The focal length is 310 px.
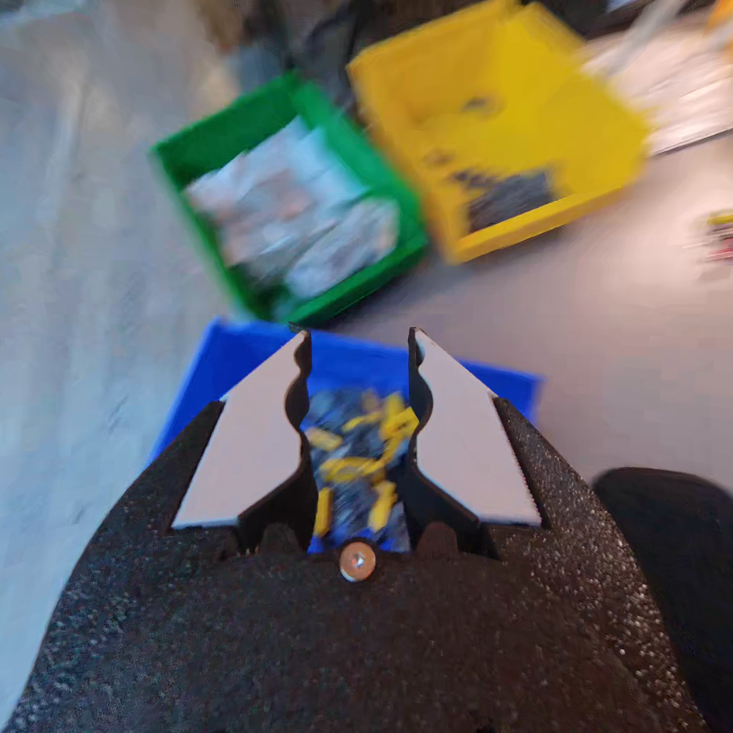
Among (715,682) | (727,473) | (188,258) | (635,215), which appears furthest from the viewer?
(188,258)

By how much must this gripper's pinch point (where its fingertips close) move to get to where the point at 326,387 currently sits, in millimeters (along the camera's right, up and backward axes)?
(-45, -38, -195)

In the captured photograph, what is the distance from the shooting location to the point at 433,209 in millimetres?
347

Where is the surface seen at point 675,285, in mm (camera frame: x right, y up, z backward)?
(342, 89, -341)

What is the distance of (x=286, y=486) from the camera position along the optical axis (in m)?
0.068

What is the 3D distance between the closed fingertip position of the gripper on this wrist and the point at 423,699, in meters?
0.127

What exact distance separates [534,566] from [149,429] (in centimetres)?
133.1

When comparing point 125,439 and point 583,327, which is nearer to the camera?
point 583,327

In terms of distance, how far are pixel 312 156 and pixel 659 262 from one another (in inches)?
17.35

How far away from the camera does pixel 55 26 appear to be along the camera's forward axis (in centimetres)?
229.3

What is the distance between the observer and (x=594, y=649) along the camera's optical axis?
0.141 feet

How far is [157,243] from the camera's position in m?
1.393

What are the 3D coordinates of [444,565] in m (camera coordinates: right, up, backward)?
(0.013, -0.033, -0.052)

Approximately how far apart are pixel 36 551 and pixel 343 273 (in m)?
1.446

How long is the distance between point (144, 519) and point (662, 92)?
0.699m

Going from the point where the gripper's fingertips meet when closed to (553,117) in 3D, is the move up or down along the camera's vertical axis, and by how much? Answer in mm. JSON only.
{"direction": "up", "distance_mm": 298}

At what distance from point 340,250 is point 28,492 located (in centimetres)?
150.5

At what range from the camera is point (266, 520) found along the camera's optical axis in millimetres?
64

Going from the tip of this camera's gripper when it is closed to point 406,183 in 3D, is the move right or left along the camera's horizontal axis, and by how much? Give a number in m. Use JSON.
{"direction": "right", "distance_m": 0.041}

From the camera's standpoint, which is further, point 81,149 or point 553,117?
point 81,149

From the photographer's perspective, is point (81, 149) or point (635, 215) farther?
point (81, 149)

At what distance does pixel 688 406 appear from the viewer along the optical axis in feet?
0.980

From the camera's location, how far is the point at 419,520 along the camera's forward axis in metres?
0.078

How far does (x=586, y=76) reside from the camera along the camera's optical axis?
0.335 metres

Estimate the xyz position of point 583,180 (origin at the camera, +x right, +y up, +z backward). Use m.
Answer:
(0.266, 0.228, -0.378)

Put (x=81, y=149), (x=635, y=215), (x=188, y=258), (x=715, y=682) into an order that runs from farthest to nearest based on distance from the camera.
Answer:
(x=81, y=149)
(x=188, y=258)
(x=635, y=215)
(x=715, y=682)

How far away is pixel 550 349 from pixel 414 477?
0.327m
